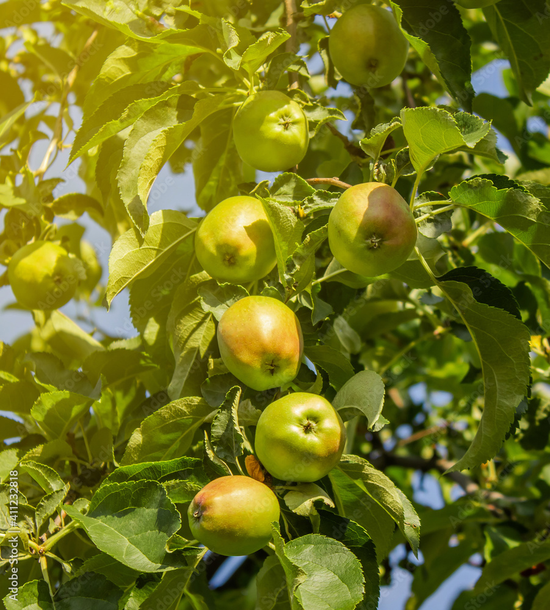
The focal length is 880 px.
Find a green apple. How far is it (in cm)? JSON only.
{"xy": [371, 230], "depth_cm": 56.1}
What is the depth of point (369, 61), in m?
0.72
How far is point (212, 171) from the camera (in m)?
0.80
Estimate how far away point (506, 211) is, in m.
0.60
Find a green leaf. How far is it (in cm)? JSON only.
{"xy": [494, 363], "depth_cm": 62.1}
